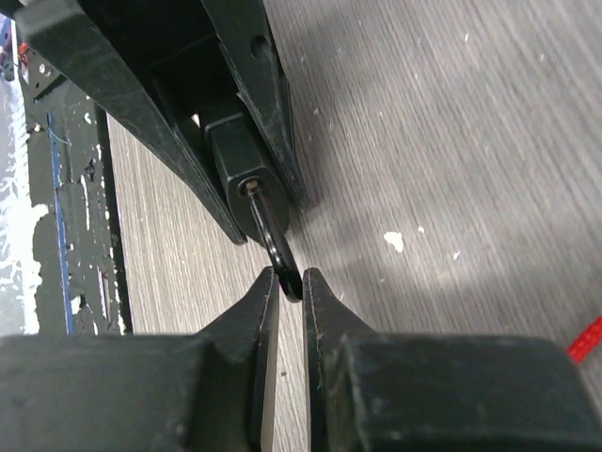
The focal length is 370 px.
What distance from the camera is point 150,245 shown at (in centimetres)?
25.6

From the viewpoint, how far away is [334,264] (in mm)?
186

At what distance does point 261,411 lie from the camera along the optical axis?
0.236 ft

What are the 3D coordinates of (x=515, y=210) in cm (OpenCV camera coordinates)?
(9.0, -0.8, 14.9)

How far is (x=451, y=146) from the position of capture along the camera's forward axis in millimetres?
165

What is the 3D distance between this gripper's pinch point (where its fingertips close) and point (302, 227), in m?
0.053

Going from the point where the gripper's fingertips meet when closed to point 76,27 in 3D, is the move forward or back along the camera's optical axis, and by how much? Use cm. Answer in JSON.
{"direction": "back", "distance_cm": 3.0}

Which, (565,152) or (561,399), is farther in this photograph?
(565,152)

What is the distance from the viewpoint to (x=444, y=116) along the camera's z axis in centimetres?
16.8

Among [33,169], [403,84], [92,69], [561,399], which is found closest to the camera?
[561,399]

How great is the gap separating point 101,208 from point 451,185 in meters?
0.256

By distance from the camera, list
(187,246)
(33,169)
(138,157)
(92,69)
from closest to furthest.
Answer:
(92,69)
(187,246)
(138,157)
(33,169)

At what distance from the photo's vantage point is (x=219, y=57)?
178 mm

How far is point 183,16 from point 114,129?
0.580 ft

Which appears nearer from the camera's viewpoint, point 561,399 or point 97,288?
point 561,399

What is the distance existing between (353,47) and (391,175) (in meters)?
0.075

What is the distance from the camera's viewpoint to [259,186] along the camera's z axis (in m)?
0.155

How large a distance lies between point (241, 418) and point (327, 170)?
15.0 cm

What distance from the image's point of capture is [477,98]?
16.2cm

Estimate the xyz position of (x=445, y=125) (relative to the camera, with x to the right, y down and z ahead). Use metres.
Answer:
(0.068, -0.047, 0.167)

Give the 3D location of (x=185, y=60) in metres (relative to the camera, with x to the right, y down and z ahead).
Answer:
(-0.051, -0.078, 0.169)

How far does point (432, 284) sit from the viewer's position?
0.162 meters

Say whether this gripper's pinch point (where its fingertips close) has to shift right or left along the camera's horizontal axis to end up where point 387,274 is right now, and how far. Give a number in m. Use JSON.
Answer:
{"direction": "right", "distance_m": 0.045}

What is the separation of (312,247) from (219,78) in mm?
100

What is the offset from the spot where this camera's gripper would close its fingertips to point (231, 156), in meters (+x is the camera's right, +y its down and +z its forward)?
(-0.025, -0.049, 0.007)

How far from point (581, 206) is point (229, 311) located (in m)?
0.136

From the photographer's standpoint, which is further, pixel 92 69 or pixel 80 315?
pixel 80 315
